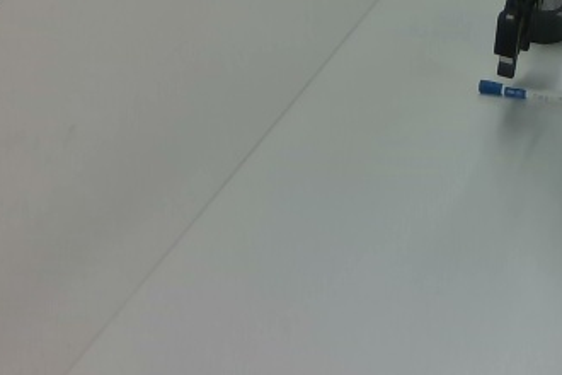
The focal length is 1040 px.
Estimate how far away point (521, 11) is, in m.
1.225
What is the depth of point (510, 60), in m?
1.266
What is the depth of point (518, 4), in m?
1.226
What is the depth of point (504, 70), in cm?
128.0
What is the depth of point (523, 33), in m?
1.249
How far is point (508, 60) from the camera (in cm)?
126.8
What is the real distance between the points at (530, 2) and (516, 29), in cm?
5.1
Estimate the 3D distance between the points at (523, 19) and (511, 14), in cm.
4.2
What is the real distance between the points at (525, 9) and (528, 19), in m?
0.020
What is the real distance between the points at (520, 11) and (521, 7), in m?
0.005
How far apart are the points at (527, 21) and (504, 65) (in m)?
0.062
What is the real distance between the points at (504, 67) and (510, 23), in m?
0.079
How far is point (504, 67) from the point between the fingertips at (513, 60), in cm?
5.0
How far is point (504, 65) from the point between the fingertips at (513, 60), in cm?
5.1
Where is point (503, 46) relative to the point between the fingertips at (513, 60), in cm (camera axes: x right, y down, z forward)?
-2.0, -0.9, -7.8
